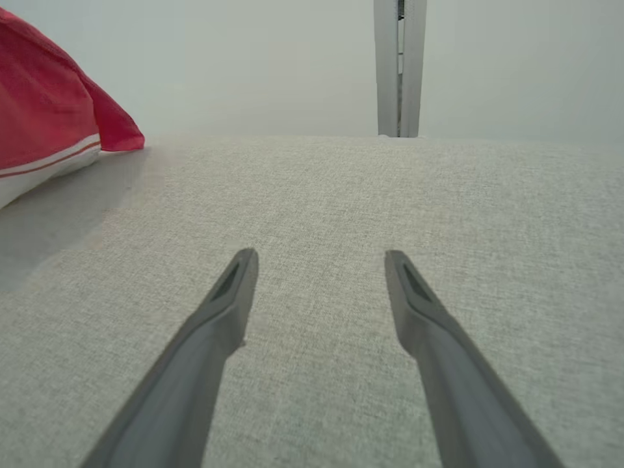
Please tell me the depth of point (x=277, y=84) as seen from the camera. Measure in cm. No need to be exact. 62 cm
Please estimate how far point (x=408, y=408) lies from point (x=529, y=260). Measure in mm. 99 mm
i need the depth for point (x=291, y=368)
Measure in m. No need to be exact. 0.14 m
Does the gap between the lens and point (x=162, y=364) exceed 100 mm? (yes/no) no
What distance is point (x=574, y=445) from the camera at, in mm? 102 mm
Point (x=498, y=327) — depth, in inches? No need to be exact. 5 in
